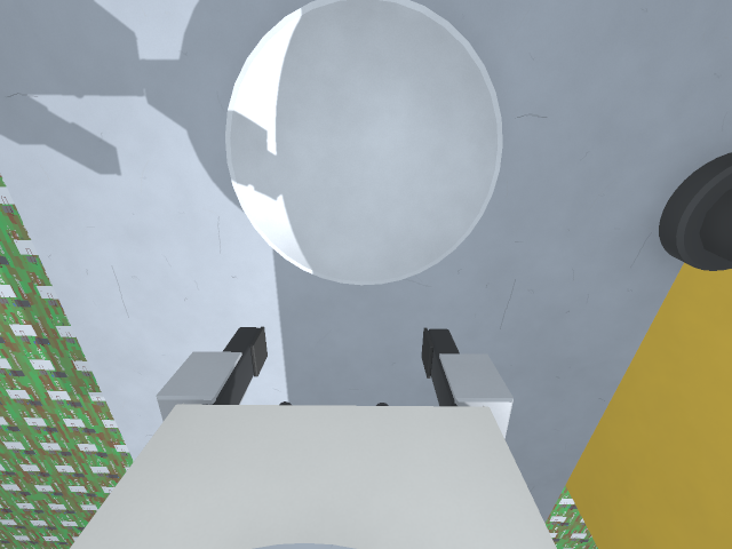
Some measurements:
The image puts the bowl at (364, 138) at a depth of 23.2 cm.
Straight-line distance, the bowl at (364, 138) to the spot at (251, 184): 8.4 cm.
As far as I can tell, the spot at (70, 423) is 142.9 cm from the camera.
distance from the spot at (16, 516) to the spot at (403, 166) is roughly 281.1 cm
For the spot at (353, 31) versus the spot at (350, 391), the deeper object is the spot at (350, 391).
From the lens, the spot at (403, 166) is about 24.0 cm away.
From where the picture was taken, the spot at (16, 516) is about 177.2 cm away.
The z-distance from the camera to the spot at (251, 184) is 22.2 cm.
